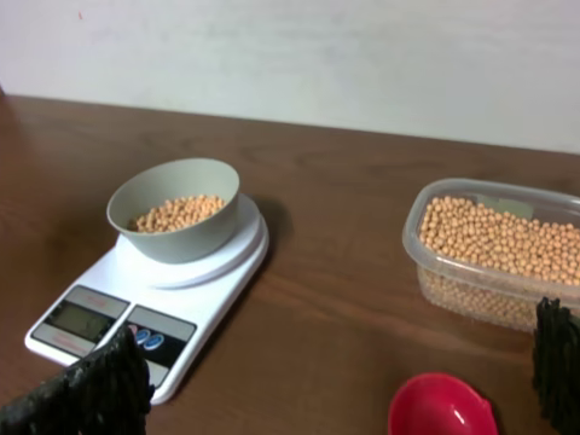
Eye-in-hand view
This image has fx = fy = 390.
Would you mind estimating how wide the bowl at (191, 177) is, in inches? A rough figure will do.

5 inches

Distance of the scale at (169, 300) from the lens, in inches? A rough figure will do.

13 inches

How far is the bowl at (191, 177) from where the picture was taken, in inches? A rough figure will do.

16 inches

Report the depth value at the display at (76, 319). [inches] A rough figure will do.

13 inches

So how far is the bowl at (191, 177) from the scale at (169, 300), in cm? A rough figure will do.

13 centimetres

